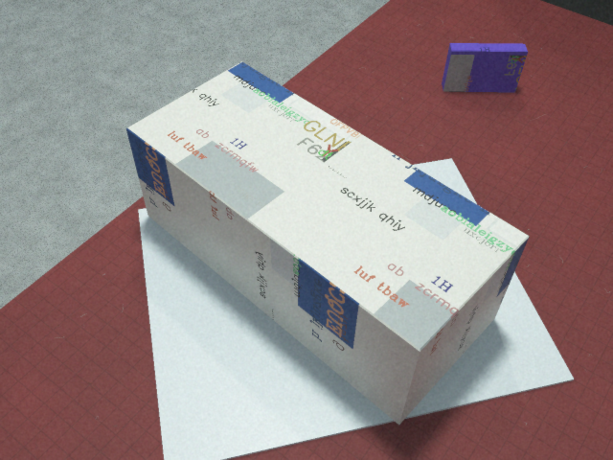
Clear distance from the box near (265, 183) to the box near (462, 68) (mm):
185
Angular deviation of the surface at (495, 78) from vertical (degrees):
0
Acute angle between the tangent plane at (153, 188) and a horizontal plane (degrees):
90
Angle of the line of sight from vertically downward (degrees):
41
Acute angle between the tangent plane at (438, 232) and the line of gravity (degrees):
90
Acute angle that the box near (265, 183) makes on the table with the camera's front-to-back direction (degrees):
48
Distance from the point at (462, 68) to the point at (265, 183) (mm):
282
